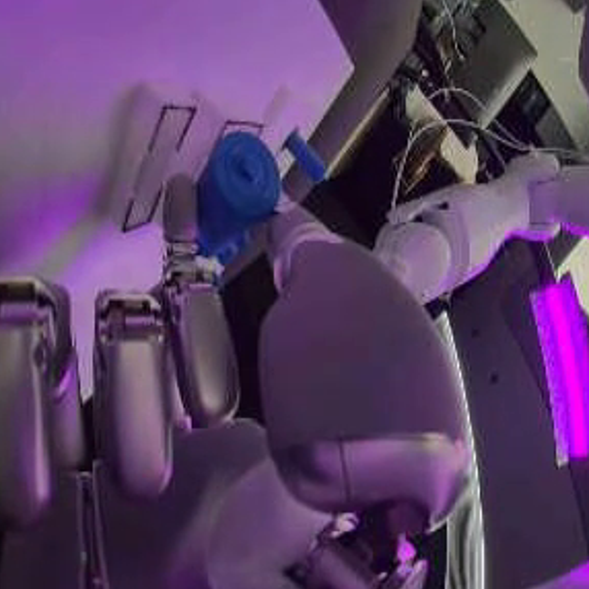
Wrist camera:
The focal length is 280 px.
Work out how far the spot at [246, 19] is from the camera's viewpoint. 9.7 centimetres
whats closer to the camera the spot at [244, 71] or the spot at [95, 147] The spot at [95, 147]
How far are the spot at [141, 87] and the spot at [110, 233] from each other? 6.9 centimetres
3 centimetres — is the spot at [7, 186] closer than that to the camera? No
